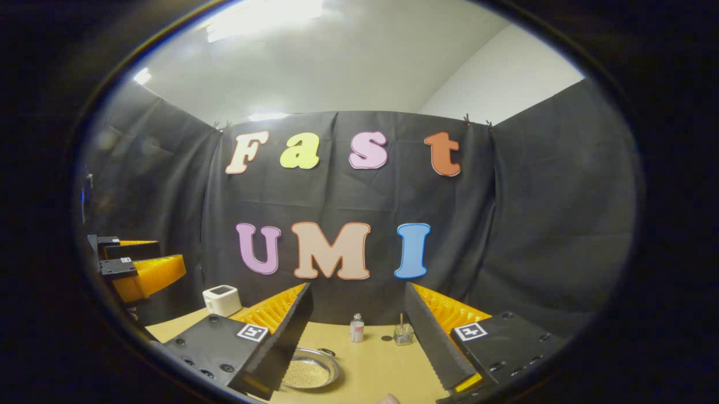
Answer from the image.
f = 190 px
The distance from the camera to the bottle @ <357, 329> is 25in.
From the lens, the point at <419, 90> is about 59in away.
Measured from the camera, the point at <295, 279> is 33in away.
The camera's distance to the white box-shaped gadget @ <221, 299> comes out to 24in.
The estimated depth of the point at <449, 241> from the camera is 33in.
The point at <370, 119> has a depth from the camera of 38in.
